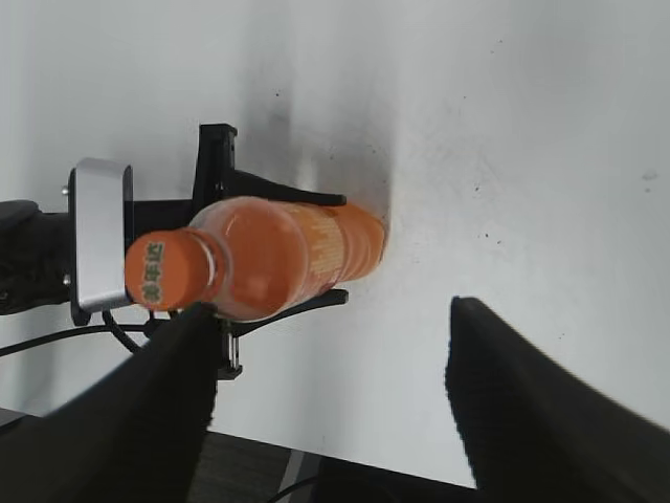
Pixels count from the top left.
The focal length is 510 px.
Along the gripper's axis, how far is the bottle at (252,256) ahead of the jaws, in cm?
8.8

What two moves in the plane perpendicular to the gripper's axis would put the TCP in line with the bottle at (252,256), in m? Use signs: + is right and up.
[-0.031, -0.022]

